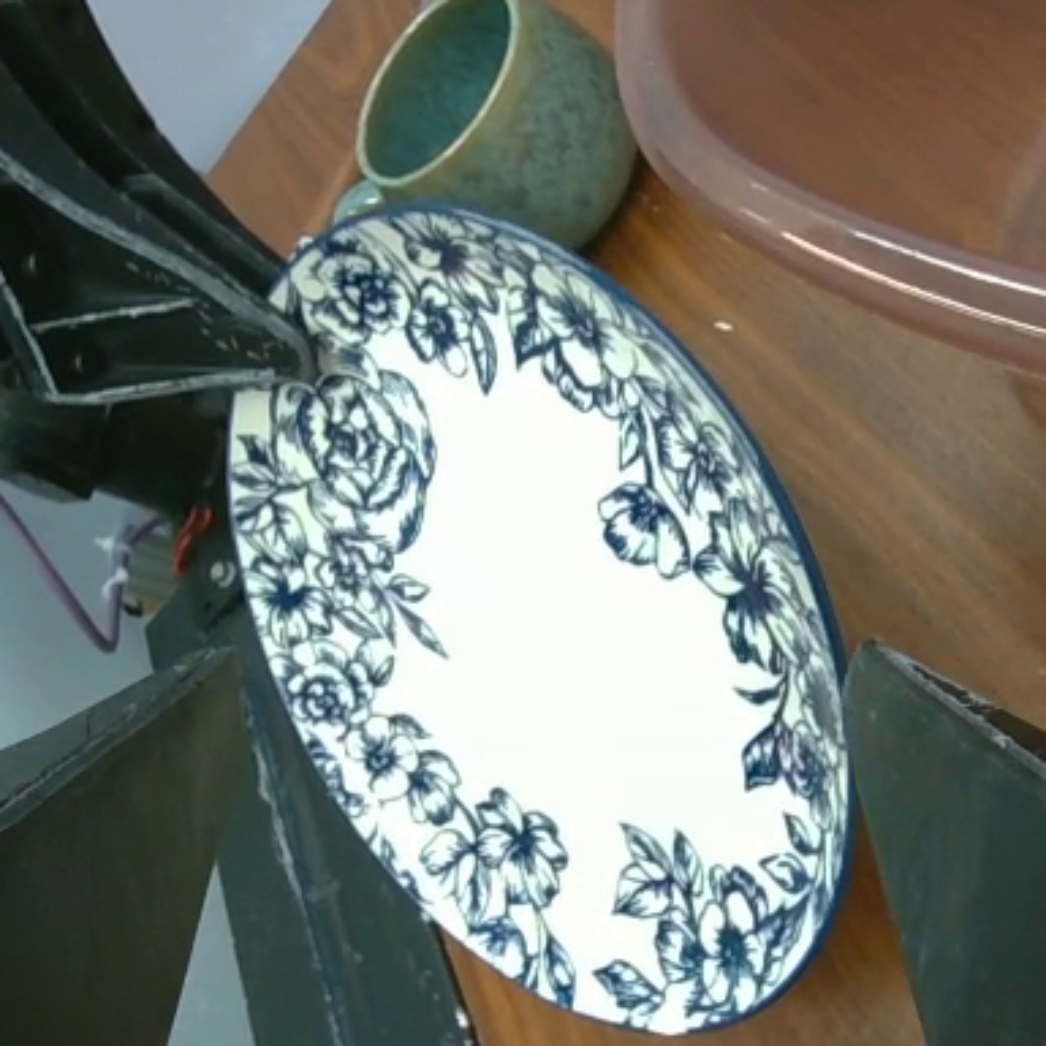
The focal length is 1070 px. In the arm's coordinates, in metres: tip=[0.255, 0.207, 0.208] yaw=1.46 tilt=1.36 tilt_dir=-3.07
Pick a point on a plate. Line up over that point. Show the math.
Plate: at (539, 596)
Spot straight below the gripper: (833, 767)
Gap right in the image ≈ -0.073 m
Gap up in the image ≈ 0.053 m
Image right, in the arm's axes = (cos(yaw), sin(yaw)) = (cos(1.46), sin(1.46)) = (0.111, 0.994)
Image up, in the arm's axes = (-sin(yaw), cos(yaw)) = (-0.994, 0.111)
Move = gap right × image right + gap up × image up = -0.073 × (0.111, 0.994) + 0.053 × (-0.994, 0.111) = (-0.061, -0.067) m
New position = tip + move = (0.255, 0.207) + (-0.061, -0.067) = (0.194, 0.140) m
Length of the move = √((-0.061)² + (-0.067)²) = 0.091 m
Lined up before the move (within 0.02 m)? 0.091 ≥ 0.02, so no
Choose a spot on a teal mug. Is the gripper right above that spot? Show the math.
Teal mug: at (490, 115)
Spot straight below the gripper: (833, 767)
Gap right in the image ≈ -0.116 m
Gap up in the image ≈ 0.260 m
Image right, in the arm's axes = (cos(yaw), sin(yaw)) = (cos(1.46), sin(1.46)) = (0.111, 0.994)
Image up, in the arm's axes = (-sin(yaw), cos(yaw)) = (-0.994, 0.111)
Move = gap right × image right + gap up × image up = -0.116 × (0.111, 0.994) + 0.260 × (-0.994, 0.111) = (-0.271, -0.086) m
New position = tip + move = (0.255, 0.207) + (-0.271, -0.086) = (-0.016, 0.121) m
Length of the move = √((-0.271)² + (-0.086)²) = 0.284 m
Lined up (within 0.02 m)? 0.284 ≥ 0.02, so no
